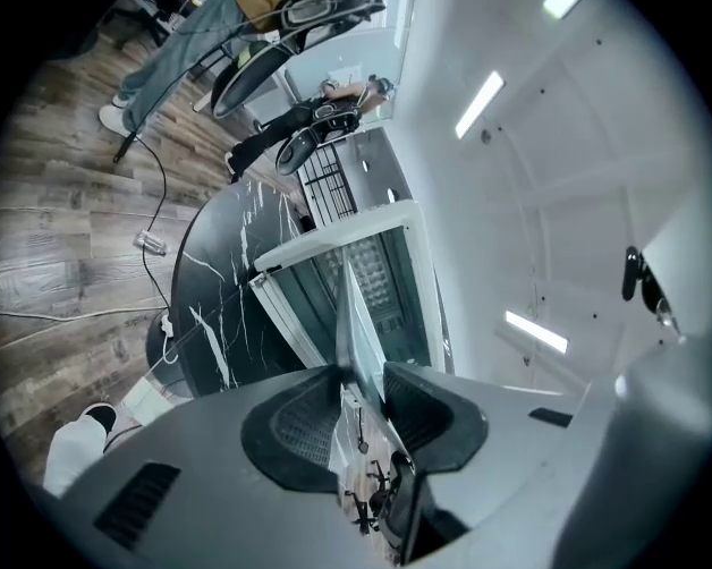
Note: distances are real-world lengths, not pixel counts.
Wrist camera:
* **spatial distance pixel x=477, y=158 to pixel x=400, y=128:** 5.4 feet
* **spatial distance pixel x=413, y=387 to pixel x=477, y=325:** 14.8 feet
* **spatial distance pixel x=246, y=361 to pixel x=494, y=304:** 14.6 feet
* **pixel x=446, y=202 distance from lens:** 9.8 feet
* **distance camera to pixel x=400, y=128:** 9.0 feet
* **pixel x=413, y=387/pixel x=494, y=304 farther from lens:** pixel x=494, y=304
* **proximity winner pixel x=477, y=158 vs pixel x=246, y=361:** pixel x=246, y=361
